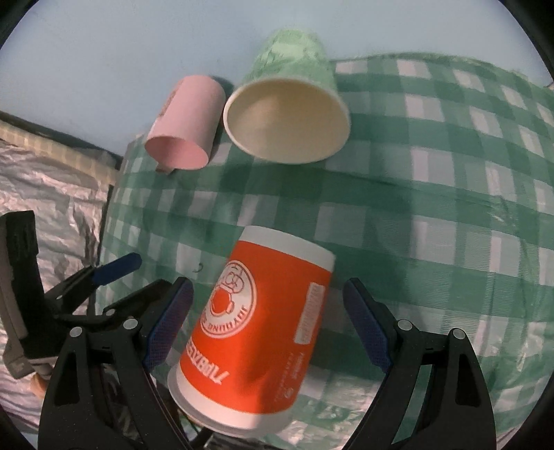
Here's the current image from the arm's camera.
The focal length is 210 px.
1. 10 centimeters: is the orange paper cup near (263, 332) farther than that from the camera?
No.
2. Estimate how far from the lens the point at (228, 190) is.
19.7 centimeters.
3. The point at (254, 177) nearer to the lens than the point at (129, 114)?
Yes.
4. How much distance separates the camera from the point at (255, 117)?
14.9 centimeters.
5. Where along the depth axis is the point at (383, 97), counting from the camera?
14.5 centimeters.
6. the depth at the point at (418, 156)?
12.5 centimeters.
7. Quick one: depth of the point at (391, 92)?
14.2 centimeters.
